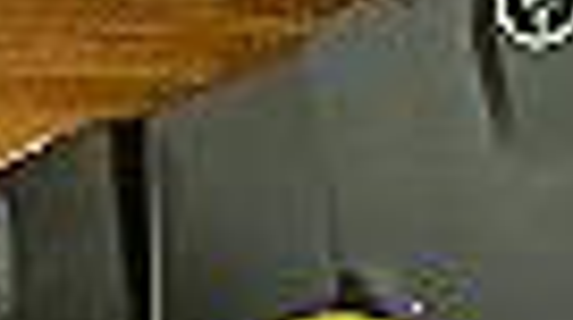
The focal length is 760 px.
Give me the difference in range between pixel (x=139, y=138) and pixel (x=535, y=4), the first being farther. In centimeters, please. Estimated 21.0 centimeters.
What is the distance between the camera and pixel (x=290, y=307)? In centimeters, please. Looks like 54.8 centimeters.
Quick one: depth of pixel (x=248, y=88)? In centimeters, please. About 62.0 centimeters from the camera.
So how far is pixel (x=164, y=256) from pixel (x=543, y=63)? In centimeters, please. Roughly 33.4 centimeters.
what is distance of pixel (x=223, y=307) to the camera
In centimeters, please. 58.0 centimeters from the camera.
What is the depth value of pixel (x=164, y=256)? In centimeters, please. About 62.3 centimeters.
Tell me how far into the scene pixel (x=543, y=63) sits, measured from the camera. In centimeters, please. I'd say 45.2 centimeters.
